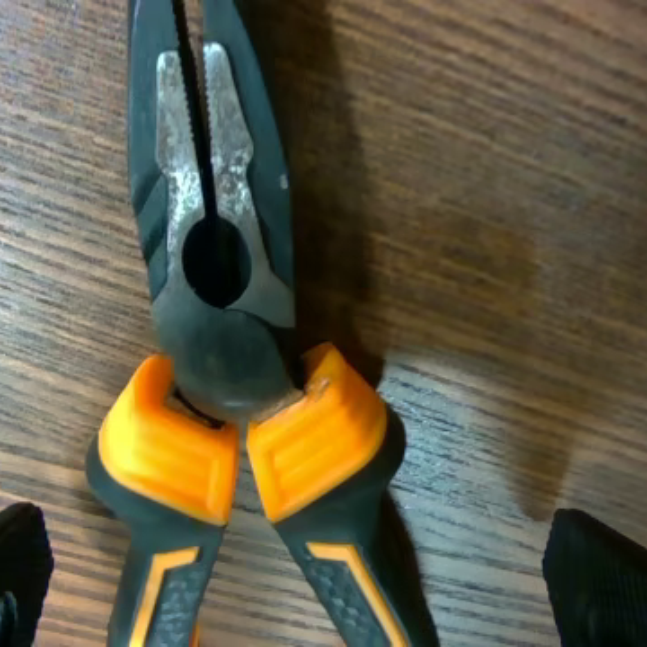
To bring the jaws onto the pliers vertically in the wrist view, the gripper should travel 35 mm up.
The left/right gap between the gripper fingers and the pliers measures 8 mm left.
